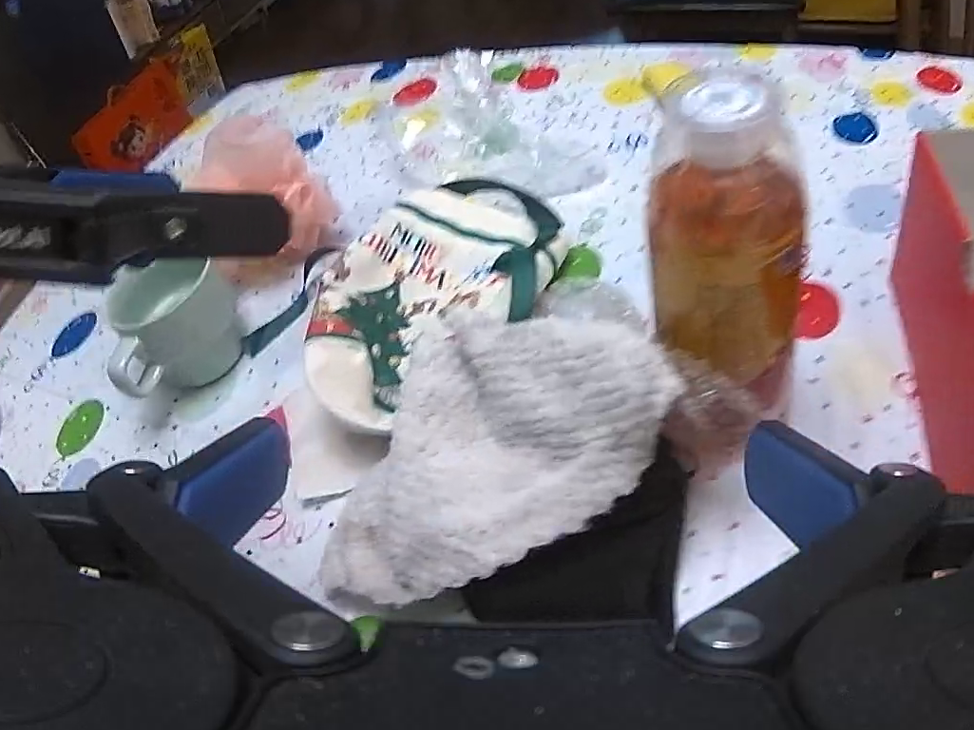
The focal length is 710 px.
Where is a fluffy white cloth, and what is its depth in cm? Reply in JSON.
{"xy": [526, 426], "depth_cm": 29.9}
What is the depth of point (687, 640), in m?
0.059
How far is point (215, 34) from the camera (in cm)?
268.3
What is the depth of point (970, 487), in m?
0.230
